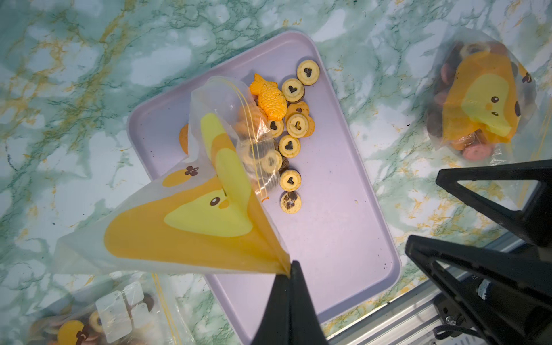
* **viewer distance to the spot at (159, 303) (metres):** 0.28
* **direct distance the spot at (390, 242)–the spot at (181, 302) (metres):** 0.33
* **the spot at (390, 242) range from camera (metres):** 0.30
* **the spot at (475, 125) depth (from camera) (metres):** 0.25
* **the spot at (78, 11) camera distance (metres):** 0.24
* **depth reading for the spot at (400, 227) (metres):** 0.31
